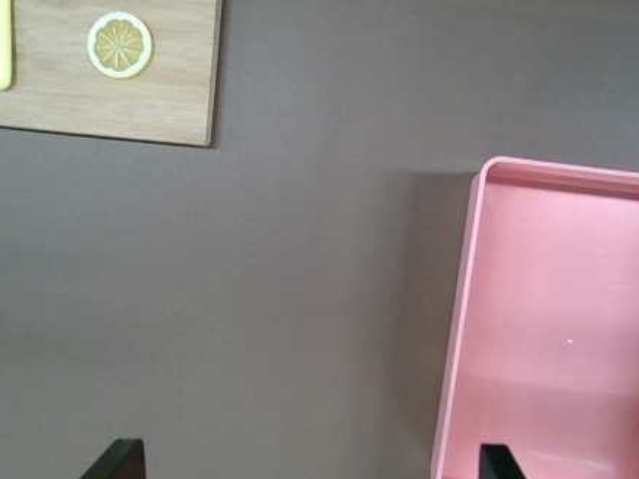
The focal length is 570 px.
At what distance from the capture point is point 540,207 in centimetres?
50.9

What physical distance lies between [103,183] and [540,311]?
43.2cm

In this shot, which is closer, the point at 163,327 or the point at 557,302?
the point at 557,302

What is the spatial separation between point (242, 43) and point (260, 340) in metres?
0.280

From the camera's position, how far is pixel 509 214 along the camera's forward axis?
513mm

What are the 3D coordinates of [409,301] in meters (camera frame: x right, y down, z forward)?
(0.086, 0.058, 0.534)

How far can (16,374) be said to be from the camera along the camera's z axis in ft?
1.923

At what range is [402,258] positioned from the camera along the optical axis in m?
0.531

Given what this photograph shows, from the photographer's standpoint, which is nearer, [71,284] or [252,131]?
[252,131]

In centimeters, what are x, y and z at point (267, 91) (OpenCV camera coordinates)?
(-4.7, -13.6, 52.9)

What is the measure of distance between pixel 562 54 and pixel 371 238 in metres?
0.238

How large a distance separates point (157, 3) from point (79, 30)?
7.6cm

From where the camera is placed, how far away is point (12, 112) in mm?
546

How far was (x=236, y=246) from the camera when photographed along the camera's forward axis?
547mm

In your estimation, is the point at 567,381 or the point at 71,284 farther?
the point at 71,284

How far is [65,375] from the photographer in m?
0.581

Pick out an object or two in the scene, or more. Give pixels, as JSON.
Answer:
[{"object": "bin", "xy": [456, 378]}]

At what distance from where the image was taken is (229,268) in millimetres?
551
